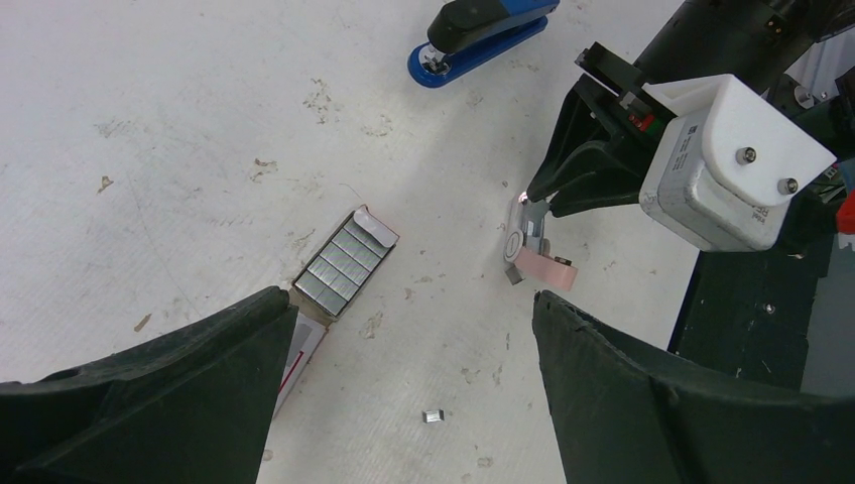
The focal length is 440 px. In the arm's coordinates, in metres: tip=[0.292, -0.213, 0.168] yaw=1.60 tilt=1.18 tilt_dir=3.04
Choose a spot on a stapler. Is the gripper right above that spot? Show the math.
Stapler: pixel (479, 27)
Going straight down, the gripper lands at: (349, 332)
Error right in the picture ≈ 0.074 m
Error up in the picture ≈ 0.215 m
Picture right, in the arm's axes = (cos(yaw), sin(yaw)) = (cos(1.60), sin(1.60)) = (-0.029, 1.000)
Picture up, in the arm's axes = (-sin(yaw), cos(yaw)) = (-1.000, -0.029)
Move = error right × picture right + error up × picture up = 0.074 × (-0.029, 1.000) + 0.215 × (-1.000, -0.029) = (-0.217, 0.068) m
Target = tip + move = (0.292, -0.213) + (-0.217, 0.068) = (0.075, -0.145) m
Distance to move = √((-0.217)² + 0.068²) = 0.227 m
Lined up (within 0.02 m)? 0.227 ≥ 0.02, so no
